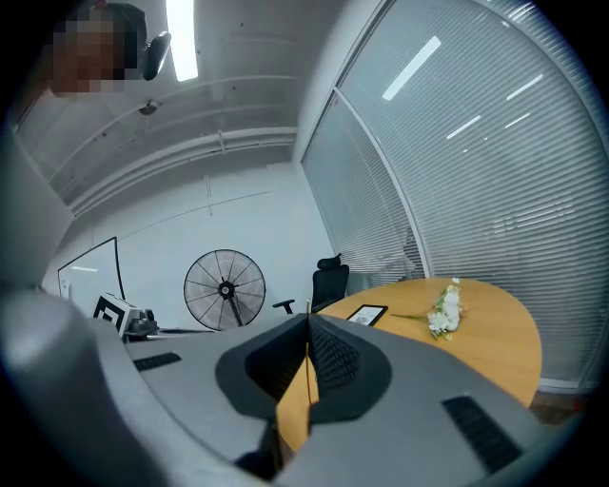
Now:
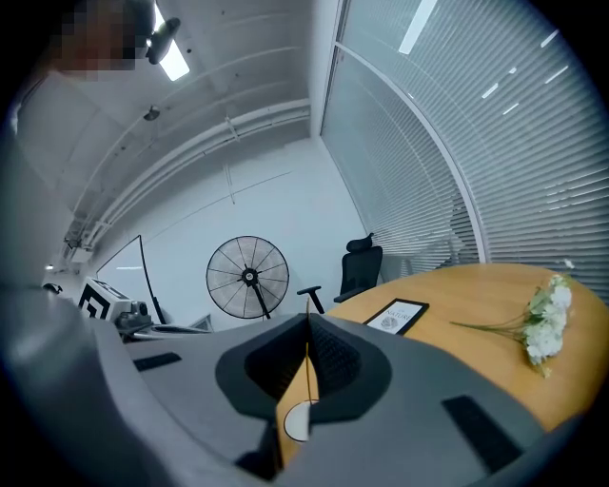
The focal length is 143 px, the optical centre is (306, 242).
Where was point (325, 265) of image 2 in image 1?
[296, 283]
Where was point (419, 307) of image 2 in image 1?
[381, 308]
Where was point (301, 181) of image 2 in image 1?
[278, 201]
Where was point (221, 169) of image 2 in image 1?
[201, 178]
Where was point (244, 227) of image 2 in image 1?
[221, 240]
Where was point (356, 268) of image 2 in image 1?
[326, 283]
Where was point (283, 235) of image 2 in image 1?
[258, 251]
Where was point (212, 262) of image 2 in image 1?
[190, 273]
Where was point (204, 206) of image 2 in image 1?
[179, 214]
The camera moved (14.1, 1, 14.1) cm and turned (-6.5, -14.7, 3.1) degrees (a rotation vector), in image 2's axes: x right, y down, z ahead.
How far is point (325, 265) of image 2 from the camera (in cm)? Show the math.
In image 1: (296, 283)
Lens distortion: small
With the camera's turn undone = (296, 283) rotated by (6.5, 14.7, -3.1) degrees = (335, 266)
Shift in x = 335 - 325 = 10 px
Pixels from centre = 335 - 306 = 29 px
Depth = (focal length * move right - pixels from centre * move ahead) / shift = (143 * 14.1 - 29 * 14.1) / 10 = (2016.3 - 408.9) / 10 = 1607.4 / 10 = 160.7 cm
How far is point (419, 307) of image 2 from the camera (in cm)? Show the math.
In image 1: (381, 308)
Lens distortion: too large to triangulate
Estimated depth: about 38.3 cm
